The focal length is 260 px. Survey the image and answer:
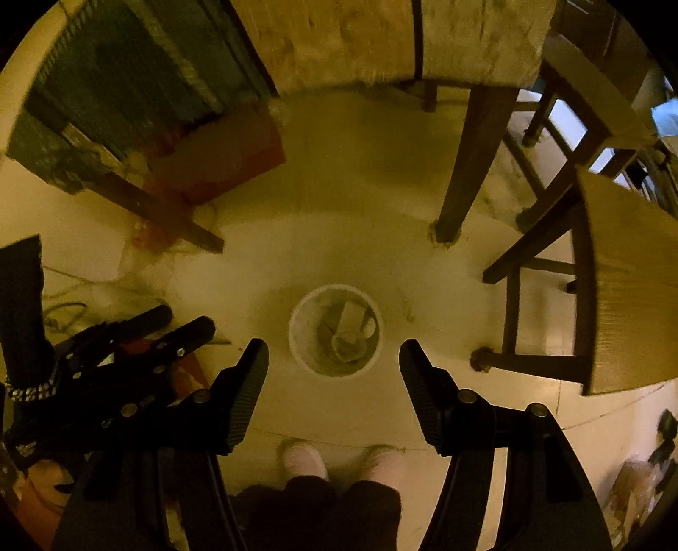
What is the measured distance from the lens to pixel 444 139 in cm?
66.8

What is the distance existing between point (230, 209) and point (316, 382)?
586mm

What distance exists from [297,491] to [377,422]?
10.06 inches

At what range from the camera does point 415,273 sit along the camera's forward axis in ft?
2.01

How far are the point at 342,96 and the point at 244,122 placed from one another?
0.43m

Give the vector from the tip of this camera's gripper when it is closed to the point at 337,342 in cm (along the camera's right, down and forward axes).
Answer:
(1.4, 10.3, 44.1)

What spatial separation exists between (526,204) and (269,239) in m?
0.76

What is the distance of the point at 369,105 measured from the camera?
0.75 metres

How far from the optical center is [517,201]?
22.84 inches

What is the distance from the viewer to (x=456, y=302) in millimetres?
575

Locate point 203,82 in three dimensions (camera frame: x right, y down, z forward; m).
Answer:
(-0.118, -0.182, 0.168)

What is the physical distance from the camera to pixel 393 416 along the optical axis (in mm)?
553

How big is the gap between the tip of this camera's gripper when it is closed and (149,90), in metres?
0.29

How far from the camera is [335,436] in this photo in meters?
0.57

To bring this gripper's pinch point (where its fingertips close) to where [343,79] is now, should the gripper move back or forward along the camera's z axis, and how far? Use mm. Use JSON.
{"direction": "forward", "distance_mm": 51}

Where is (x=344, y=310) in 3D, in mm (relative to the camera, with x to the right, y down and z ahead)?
(29, 67, 564)

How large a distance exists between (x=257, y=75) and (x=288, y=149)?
0.66m

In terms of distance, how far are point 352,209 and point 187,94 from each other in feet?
1.78

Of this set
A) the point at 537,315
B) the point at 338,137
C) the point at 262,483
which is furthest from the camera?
the point at 338,137

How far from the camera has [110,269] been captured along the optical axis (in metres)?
0.72

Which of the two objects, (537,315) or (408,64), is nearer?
(408,64)

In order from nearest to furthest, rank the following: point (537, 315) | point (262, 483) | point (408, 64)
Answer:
point (408, 64) → point (537, 315) → point (262, 483)

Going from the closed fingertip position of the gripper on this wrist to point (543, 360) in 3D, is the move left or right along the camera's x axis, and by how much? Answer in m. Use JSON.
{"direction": "right", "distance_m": 0.275}

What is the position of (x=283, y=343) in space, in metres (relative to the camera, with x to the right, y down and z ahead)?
(-0.122, 0.163, 0.648)

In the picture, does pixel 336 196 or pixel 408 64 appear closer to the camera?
pixel 408 64

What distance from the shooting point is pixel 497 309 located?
54.6cm

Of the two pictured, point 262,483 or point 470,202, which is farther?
point 262,483
